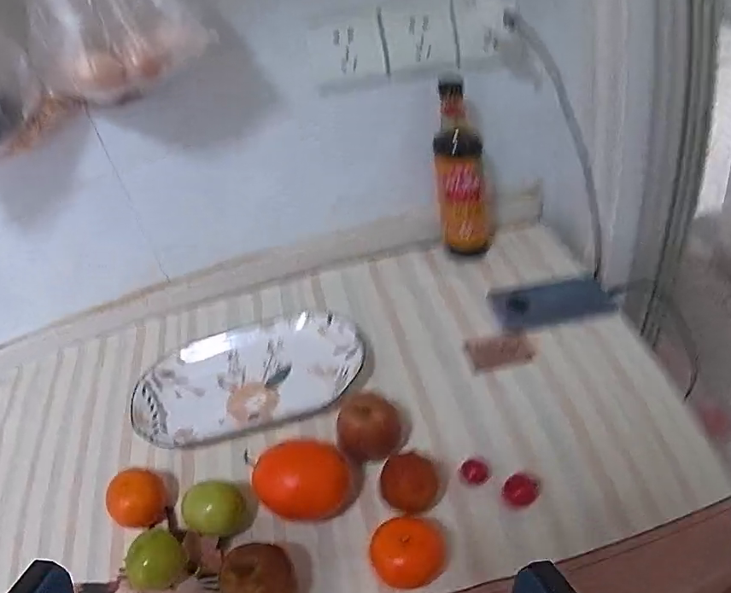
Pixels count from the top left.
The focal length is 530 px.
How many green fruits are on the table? Two
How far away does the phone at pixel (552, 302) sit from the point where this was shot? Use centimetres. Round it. 62 centimetres
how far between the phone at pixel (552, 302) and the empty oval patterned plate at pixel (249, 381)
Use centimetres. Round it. 37 centimetres
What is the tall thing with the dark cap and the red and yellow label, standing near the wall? It is a bottle of dark liquid, possibly a sauce.
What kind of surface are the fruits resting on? They are on a tabletop with a pale striped pattern.
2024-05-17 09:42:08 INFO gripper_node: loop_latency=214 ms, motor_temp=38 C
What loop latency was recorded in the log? 214 ms
